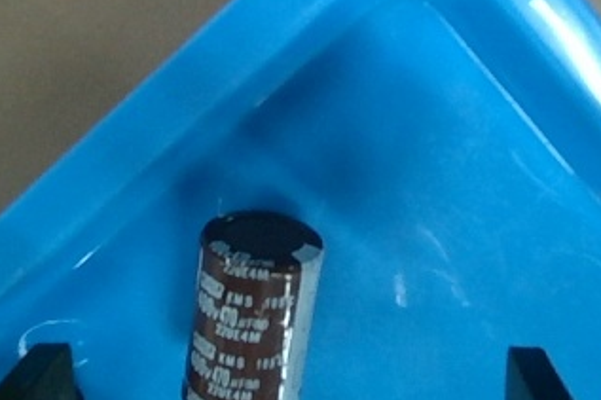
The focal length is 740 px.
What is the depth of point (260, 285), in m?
0.163
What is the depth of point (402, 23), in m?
0.177
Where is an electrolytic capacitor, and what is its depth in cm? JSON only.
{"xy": [249, 321], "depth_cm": 16.5}
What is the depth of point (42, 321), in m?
0.197
